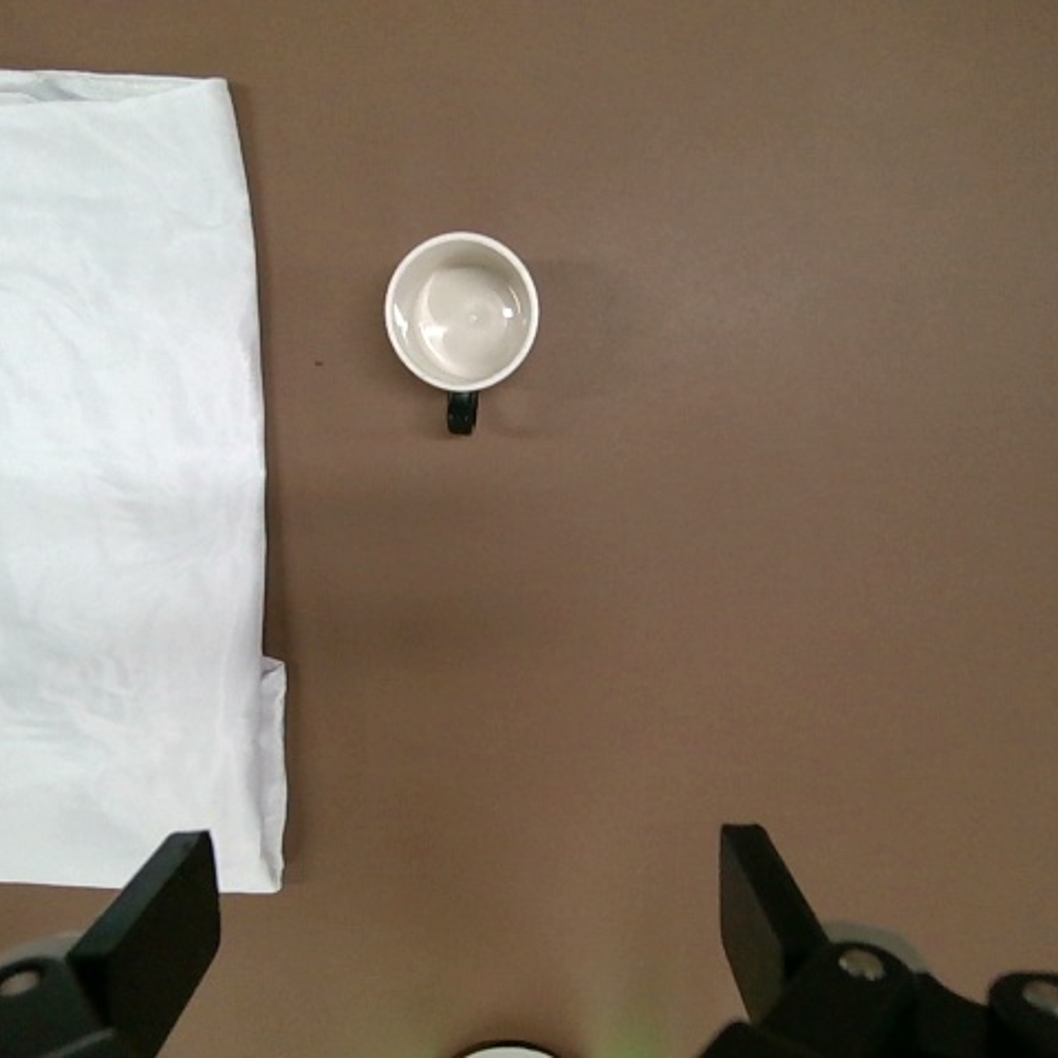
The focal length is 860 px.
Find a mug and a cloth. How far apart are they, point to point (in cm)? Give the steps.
Mug: at (463, 303), depth ≈ 59.9 cm
Cloth: at (47, 693), depth ≈ 64.6 cm
Difference in the image plane ≈ 42.9 cm
Depth difference = 64.6 − 59.9 = 4.7 cm
Distance = √(difference in the image plane² + depth difference²) = √(42.9² + 4.7²) = 43.2 cm
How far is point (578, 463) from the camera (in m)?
0.622
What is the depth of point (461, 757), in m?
0.666
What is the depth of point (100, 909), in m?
0.690
